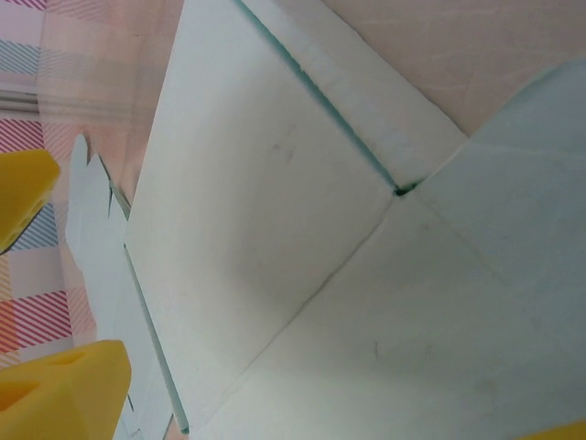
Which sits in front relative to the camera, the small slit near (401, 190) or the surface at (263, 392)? The small slit near (401, 190)
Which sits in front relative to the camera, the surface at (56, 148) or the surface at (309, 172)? The surface at (309, 172)
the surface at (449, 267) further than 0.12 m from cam No
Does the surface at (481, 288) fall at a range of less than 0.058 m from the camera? No
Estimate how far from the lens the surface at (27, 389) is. 0.070 m
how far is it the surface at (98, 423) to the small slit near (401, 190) 0.086 m
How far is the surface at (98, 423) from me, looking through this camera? 0.081 m
